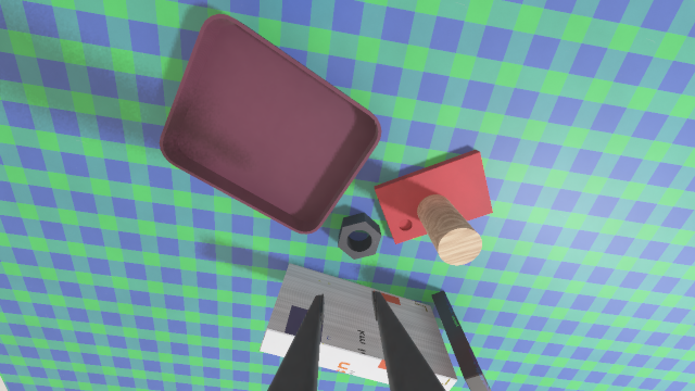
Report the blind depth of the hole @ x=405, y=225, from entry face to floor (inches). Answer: 0.2
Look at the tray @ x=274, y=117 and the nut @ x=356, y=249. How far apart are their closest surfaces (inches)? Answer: 0.7
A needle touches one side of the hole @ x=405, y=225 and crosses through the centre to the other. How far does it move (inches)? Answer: 0.5
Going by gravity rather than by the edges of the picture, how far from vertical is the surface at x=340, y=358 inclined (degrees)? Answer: 90
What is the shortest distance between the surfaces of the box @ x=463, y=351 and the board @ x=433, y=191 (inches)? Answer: 3.3
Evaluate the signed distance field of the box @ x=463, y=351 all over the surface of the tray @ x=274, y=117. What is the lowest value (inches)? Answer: 6.2
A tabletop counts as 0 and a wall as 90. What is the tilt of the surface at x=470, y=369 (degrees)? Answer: 89
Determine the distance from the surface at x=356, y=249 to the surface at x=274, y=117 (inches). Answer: 5.8
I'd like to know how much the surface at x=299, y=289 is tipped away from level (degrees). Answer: 90
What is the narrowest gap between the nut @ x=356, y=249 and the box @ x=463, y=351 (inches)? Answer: 3.8
